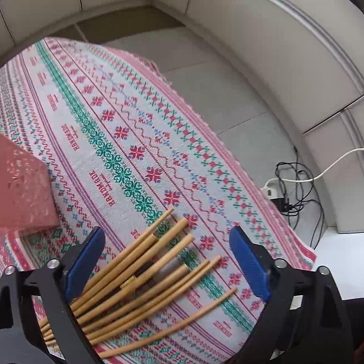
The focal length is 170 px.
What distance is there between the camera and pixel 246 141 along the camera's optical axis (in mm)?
514

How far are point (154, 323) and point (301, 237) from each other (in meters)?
0.606

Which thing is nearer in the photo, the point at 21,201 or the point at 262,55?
the point at 21,201

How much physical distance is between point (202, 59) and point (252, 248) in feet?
2.344

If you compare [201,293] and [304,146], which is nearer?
[201,293]

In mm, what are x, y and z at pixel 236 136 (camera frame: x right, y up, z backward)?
(173, 141, -510)

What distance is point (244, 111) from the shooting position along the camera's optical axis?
54.3 cm

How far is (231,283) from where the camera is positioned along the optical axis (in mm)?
160

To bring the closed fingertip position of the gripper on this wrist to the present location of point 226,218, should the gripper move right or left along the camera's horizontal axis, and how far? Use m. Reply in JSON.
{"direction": "right", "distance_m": 0.057}

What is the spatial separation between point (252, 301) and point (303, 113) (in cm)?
54.6

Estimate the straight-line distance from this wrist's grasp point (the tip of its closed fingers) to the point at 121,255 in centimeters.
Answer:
5.4

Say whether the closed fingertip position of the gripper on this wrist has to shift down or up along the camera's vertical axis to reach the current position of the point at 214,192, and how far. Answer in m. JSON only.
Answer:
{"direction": "up", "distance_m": 0.025}

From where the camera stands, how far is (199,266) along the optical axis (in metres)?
0.156

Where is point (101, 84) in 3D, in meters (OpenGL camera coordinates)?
(-0.100, 0.124, -0.176)

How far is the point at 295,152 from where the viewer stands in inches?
22.01

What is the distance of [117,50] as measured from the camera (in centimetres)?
20.4

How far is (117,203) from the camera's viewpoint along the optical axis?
0.153m

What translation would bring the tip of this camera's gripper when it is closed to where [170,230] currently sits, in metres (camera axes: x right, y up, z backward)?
(0.001, -0.009, -0.025)

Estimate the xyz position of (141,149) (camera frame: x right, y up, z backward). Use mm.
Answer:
(-41, 33, -169)

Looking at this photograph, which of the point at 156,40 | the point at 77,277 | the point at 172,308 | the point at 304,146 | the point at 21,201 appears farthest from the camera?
the point at 156,40

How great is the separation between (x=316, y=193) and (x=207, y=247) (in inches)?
25.84

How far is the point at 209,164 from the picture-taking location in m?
0.180

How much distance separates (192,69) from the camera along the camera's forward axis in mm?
540

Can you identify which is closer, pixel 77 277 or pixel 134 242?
pixel 77 277

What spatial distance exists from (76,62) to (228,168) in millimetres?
267

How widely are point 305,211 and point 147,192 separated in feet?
2.064

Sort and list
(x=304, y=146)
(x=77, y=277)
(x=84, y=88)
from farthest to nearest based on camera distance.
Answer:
(x=304, y=146)
(x=84, y=88)
(x=77, y=277)
